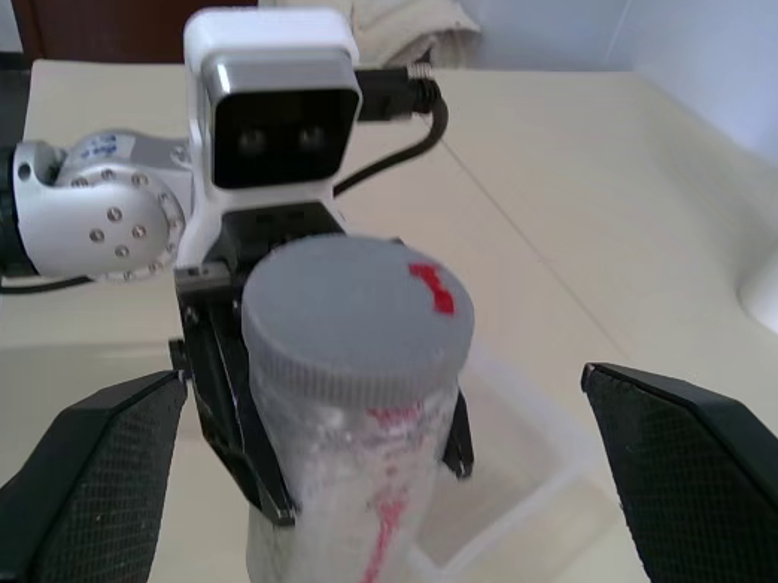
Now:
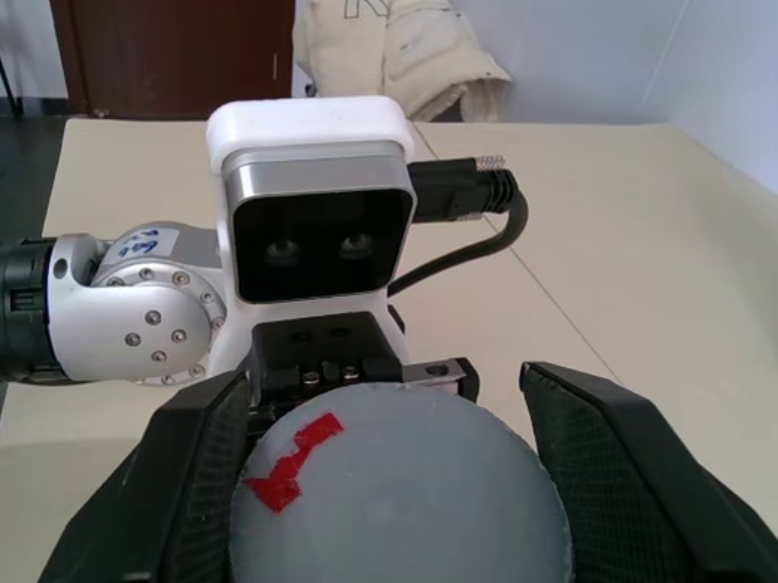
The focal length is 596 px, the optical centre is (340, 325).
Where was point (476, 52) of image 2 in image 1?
[445, 2]
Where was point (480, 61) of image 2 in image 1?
[449, 11]
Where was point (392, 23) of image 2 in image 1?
out of view
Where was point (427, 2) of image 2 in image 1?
out of view
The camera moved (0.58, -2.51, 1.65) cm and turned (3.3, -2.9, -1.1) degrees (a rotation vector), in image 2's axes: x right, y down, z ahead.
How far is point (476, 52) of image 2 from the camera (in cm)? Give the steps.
Match in image 1: (445, 2)
Lens distortion: small
Corrected for the turn = (445, 2) rotated by (-3.3, 2.9, 1.1) degrees = (479, 44)
Parallax in y = 44 - 52 = -8 px, too small to triangulate
Depth by eye ≈ 110.8 cm
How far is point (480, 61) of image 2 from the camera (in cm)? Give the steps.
Match in image 1: (449, 11)
Lens distortion: small
Corrected for the turn = (449, 11) rotated by (-3.3, 2.9, 1.1) degrees = (483, 53)
Parallax in y = 53 - 61 = -8 px, too small to triangulate
Depth by eye ≈ 109.4 cm
